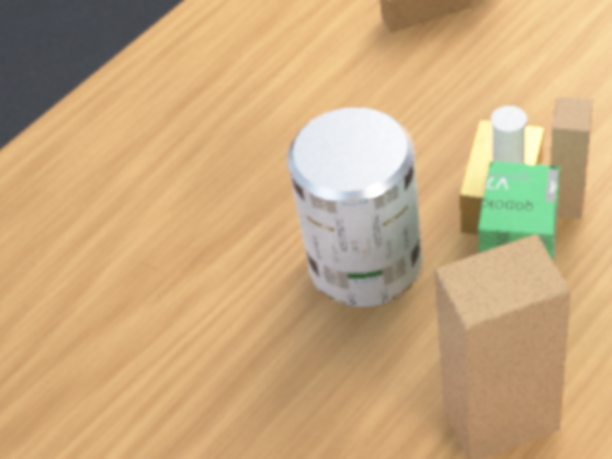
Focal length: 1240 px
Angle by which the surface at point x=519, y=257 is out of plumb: 90 degrees
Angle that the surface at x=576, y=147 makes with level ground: 89 degrees
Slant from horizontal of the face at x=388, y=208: 90 degrees
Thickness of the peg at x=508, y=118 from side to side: 0.8 inches
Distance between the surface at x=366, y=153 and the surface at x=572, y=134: 5.2 inches
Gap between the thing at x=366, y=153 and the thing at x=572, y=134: 3.5 inches
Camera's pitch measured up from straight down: 41 degrees
